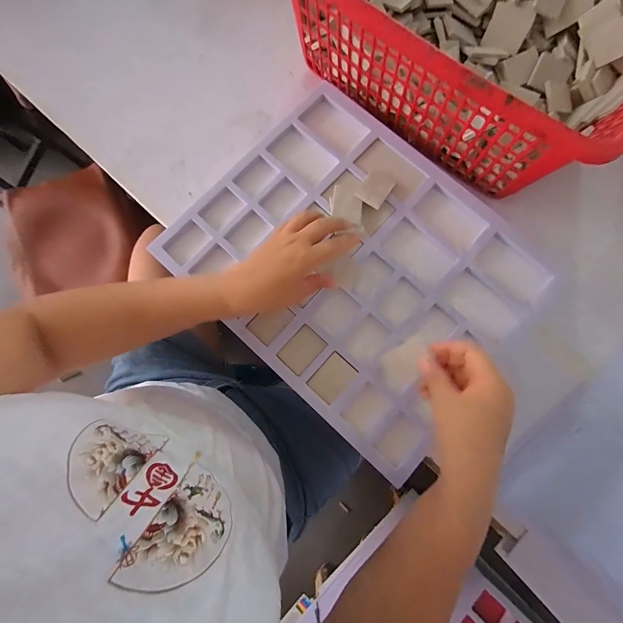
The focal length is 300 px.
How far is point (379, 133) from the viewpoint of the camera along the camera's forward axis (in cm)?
41.8

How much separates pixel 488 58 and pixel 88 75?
3.295 ft

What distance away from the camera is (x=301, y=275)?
0.317m

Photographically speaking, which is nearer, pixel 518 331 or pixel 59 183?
pixel 518 331

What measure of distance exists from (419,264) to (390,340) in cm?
10.7

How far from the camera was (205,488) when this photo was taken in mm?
234

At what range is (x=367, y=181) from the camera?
39.9 cm

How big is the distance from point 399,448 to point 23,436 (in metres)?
0.333

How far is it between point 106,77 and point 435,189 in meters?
0.999

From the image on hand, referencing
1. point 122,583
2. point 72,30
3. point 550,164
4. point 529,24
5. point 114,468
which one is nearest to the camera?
point 122,583

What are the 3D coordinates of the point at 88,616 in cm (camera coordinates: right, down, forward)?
(-11.0, 15.0, 14.8)

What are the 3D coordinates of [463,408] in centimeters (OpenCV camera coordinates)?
(13.3, 8.5, 26.2)

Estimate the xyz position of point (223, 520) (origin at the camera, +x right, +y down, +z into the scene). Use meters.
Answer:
(-0.064, 0.152, 0.219)

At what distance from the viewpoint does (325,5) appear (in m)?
0.358

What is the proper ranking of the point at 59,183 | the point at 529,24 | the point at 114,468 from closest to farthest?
the point at 114,468, the point at 529,24, the point at 59,183

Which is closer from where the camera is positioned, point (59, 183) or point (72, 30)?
point (59, 183)

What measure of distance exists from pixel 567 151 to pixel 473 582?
0.673 meters

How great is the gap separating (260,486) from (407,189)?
403mm

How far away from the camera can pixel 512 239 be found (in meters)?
0.402

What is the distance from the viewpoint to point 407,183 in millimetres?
403

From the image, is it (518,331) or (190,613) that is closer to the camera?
(190,613)

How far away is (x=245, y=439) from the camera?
13.95 inches

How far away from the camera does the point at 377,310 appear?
1.255 feet
